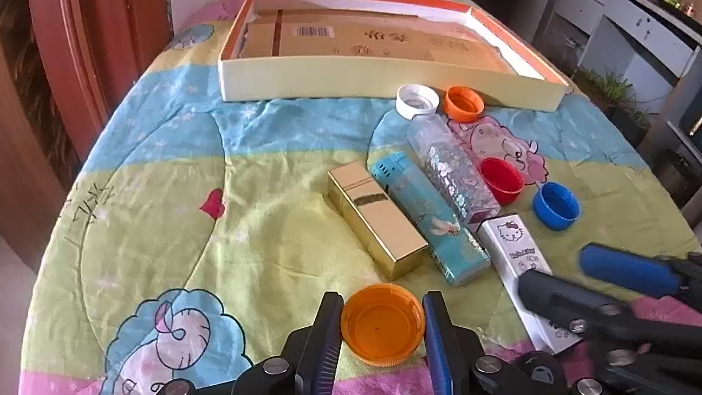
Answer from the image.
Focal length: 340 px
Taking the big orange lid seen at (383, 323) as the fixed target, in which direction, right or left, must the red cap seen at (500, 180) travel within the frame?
Left.

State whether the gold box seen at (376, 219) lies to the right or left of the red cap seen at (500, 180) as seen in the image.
Left.

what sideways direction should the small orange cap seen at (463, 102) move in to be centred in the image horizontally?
Left.

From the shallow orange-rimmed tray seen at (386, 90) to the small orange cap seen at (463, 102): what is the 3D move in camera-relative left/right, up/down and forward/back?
Right by 6.2 centimetres, down by 0.4 centimetres, forward by 1.4 centimetres.

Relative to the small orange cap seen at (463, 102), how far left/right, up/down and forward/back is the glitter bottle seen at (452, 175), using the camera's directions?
Left by 2.7 centimetres, down by 6.9 centimetres, back by 7.6 centimetres.

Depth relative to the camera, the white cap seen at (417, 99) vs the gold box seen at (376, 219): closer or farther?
Farther.

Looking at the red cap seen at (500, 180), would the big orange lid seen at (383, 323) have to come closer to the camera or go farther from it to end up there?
Farther.

